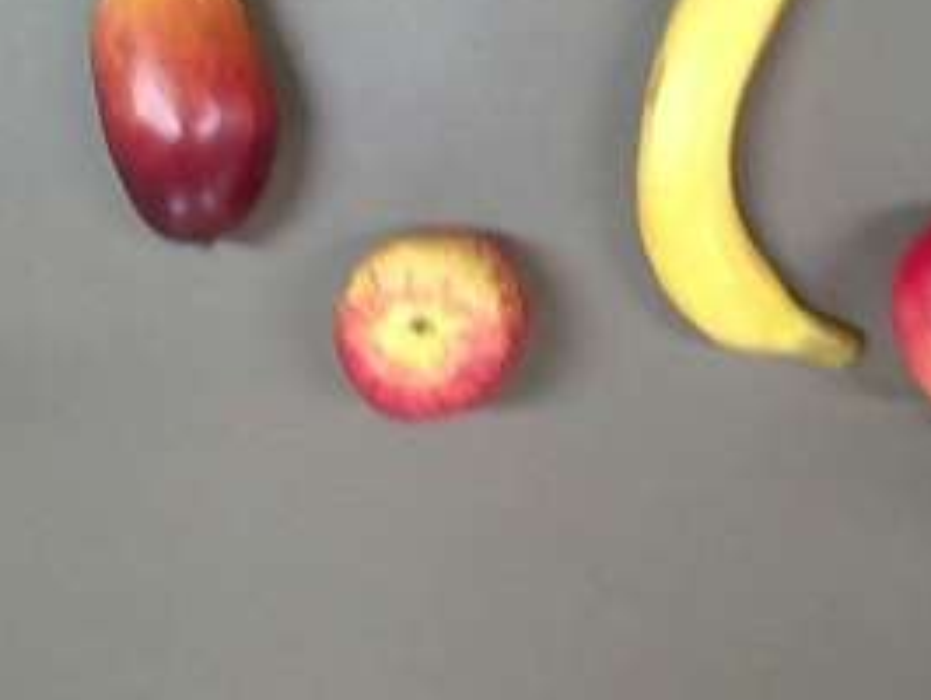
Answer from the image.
(1) If a sheet slid horizontally across the camera's lens and covered the apple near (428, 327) before the banana, which side did it come in from, right or left?
Solution: Left
(2) Reading the image from right to left, which do you come to first, the banana or the apple?
Solution: The banana
